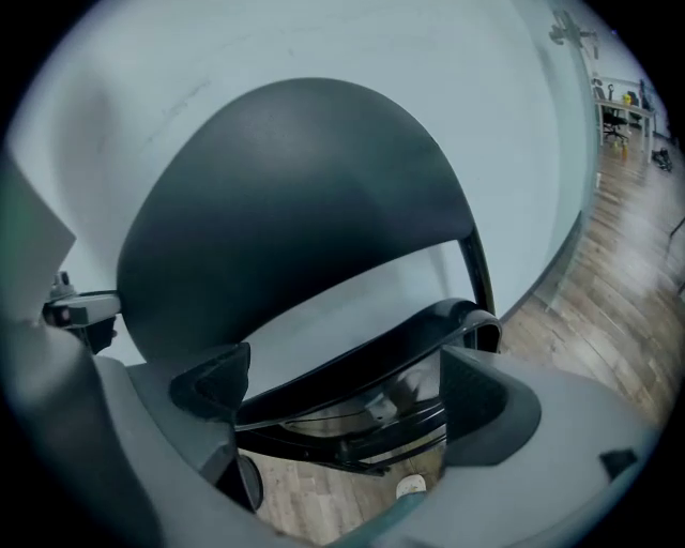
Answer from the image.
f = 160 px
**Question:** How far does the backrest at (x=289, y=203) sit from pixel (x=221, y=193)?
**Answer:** Around 2.0 in, point to point.

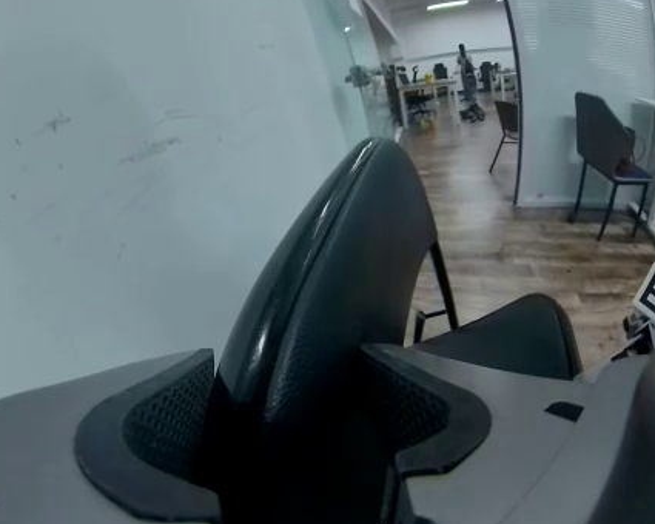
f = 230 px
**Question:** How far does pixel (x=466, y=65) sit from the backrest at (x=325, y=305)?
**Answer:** Around 256.8 in, point to point.

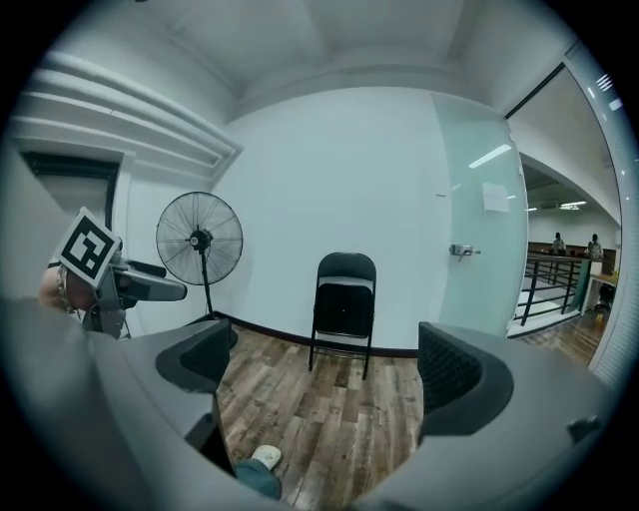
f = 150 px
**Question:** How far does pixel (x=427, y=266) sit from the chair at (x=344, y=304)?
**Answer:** Around 28.0 in, point to point.

